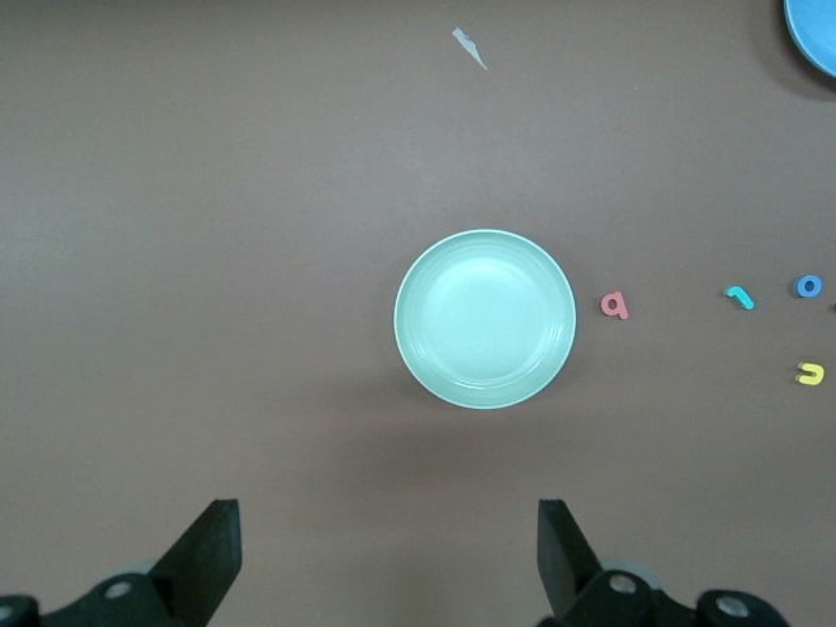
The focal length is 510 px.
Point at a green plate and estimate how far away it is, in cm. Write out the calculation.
Position in the image: (486, 316)
Edge pixels: (395, 319), (575, 319)
Size in the image = 575 - 395 = 180 px
Real size ≈ 19.5 cm
Distance = focal length · real size / size in the image = 510 · 19.5 / 180 = 55.2 cm
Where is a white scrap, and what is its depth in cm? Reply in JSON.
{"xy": [460, 35], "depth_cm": 54.0}
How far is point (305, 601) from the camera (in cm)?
62.8
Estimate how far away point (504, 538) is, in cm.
60.2
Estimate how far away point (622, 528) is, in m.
0.59
